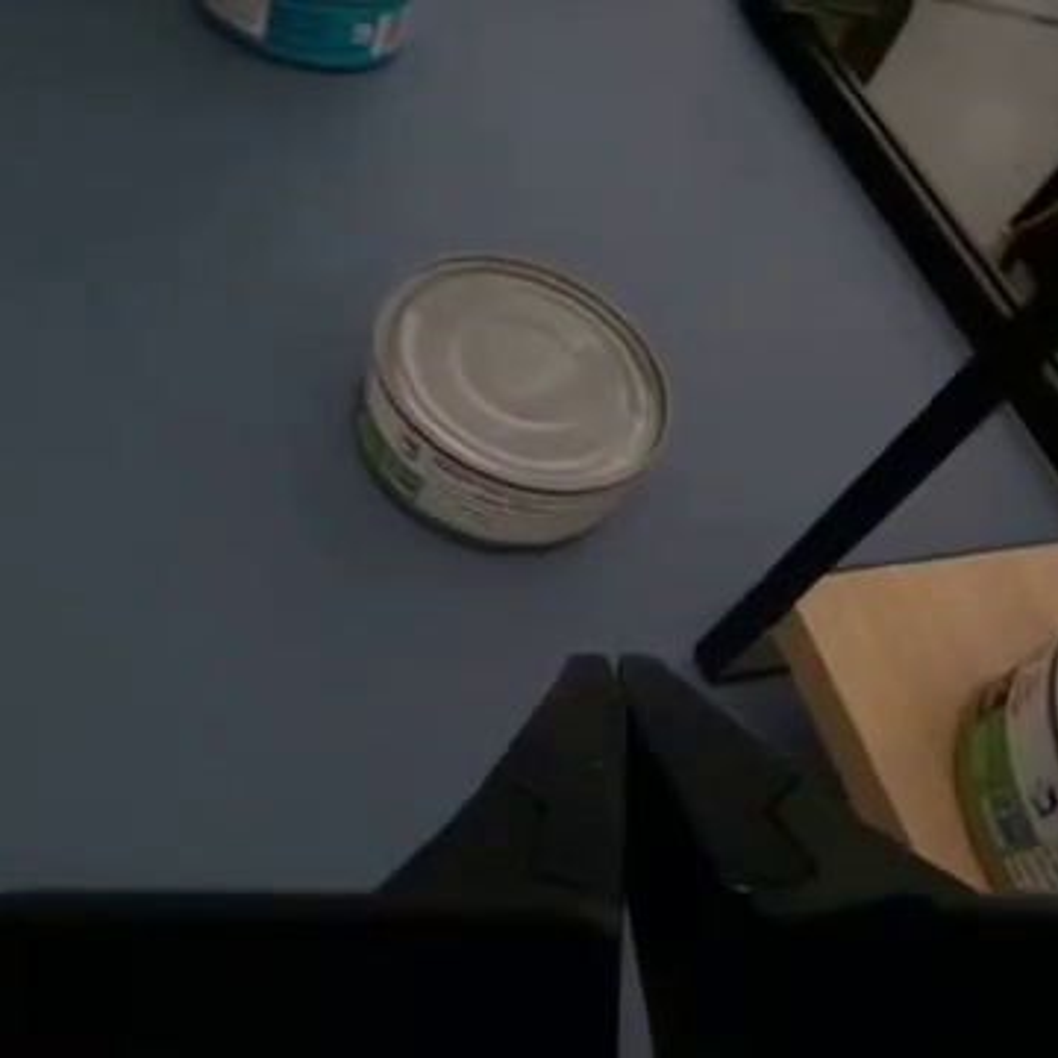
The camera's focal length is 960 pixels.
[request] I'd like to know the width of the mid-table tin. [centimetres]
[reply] ~8.0 cm
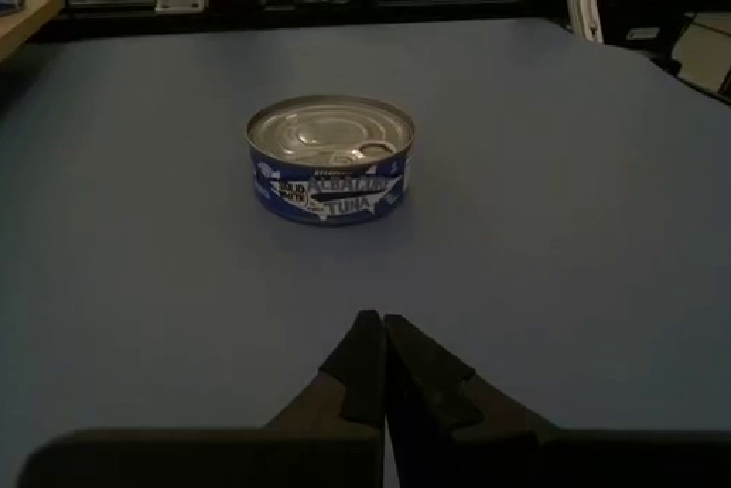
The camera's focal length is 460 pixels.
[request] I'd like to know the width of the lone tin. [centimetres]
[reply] ~7.4 cm
